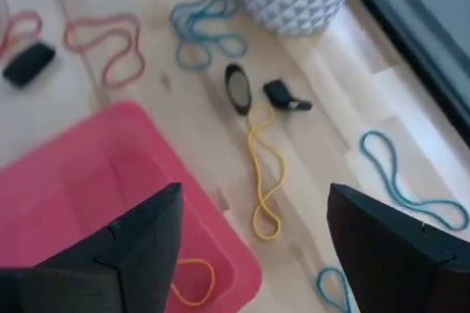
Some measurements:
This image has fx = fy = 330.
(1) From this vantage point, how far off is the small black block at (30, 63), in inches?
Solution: Close to 13.1 inches.
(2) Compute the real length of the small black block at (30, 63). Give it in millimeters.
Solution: Maybe 54 millimeters.
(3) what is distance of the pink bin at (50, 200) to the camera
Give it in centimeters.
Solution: Looks like 30.3 centimeters.
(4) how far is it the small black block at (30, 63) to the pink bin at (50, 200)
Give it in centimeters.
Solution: 14.2 centimeters
